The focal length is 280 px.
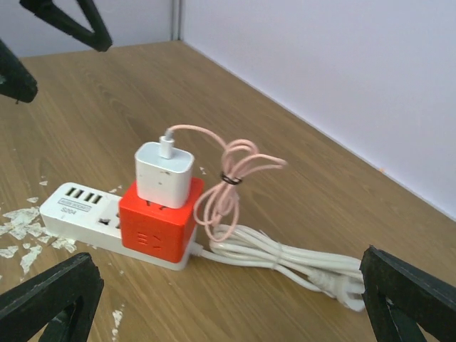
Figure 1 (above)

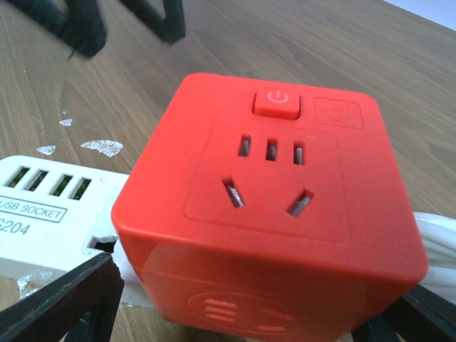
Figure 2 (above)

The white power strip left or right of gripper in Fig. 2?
left
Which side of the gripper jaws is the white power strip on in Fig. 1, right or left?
left
